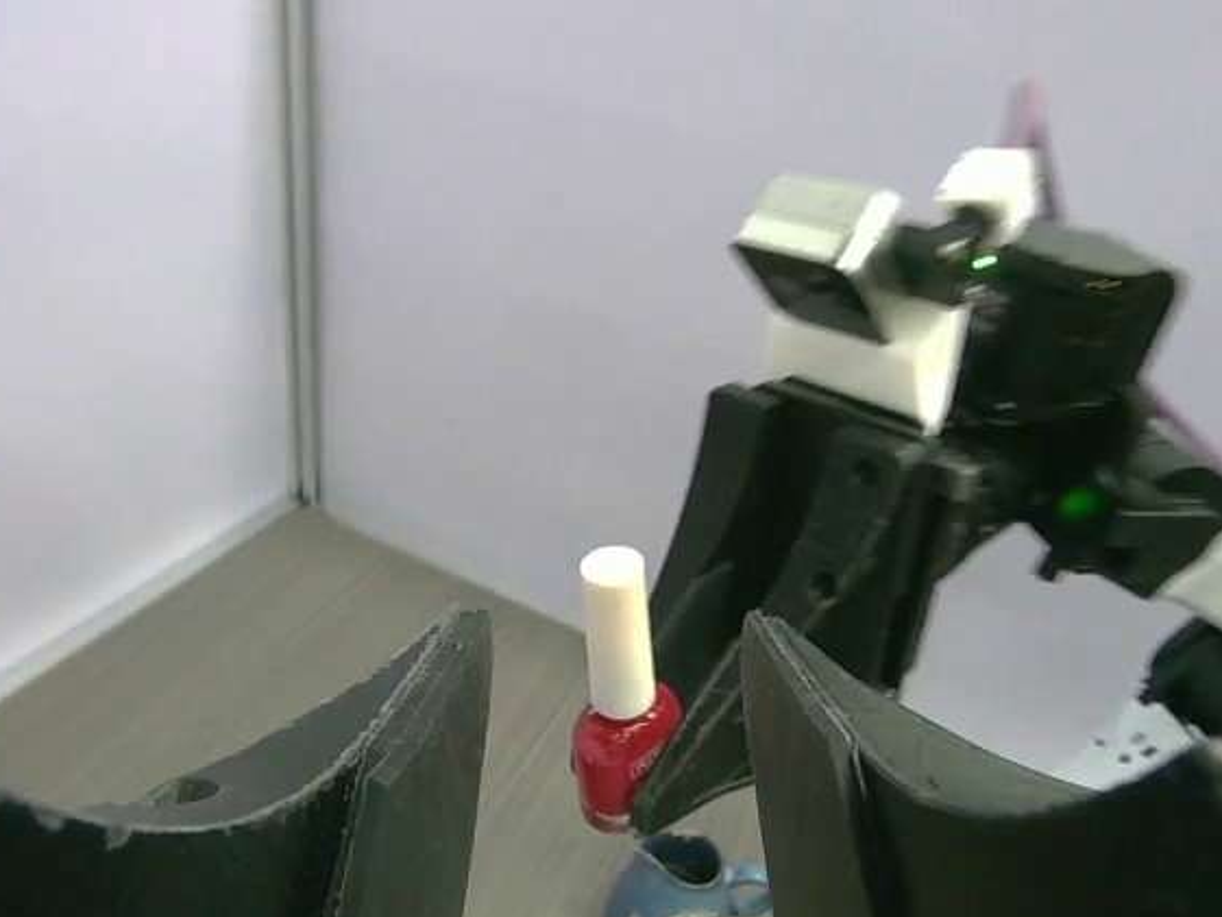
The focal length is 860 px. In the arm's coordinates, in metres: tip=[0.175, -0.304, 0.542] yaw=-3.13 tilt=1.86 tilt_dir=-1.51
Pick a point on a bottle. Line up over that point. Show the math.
Bottle: pixel (628, 752)
Spot straight below the gripper: below the picture
Offset right in the picture ≈ 0.014 m
Offset up in the picture ≈ 0.040 m
Picture right, in the arm's axes = (cos(yaw), sin(yaw)) = (cos(-3.13), sin(-3.13)) = (-1.000, -0.012)
Picture up, in the arm's axes = (-sin(yaw), cos(yaw)) = (0.012, -1.000)
Move = offset right × picture right + offset up × picture up = 0.014 × (-1.000, -0.012) + 0.040 × (0.012, -1.000) = (-0.014, -0.040) m
Goal = tip + move = (0.175, -0.304) + (-0.014, -0.040) = (0.161, -0.344) m
Length of the move = √((-0.014)² + (-0.040)²) = 0.042 m
Already lined up (within 0.02 m)? 0.042 ≥ 0.02, so no
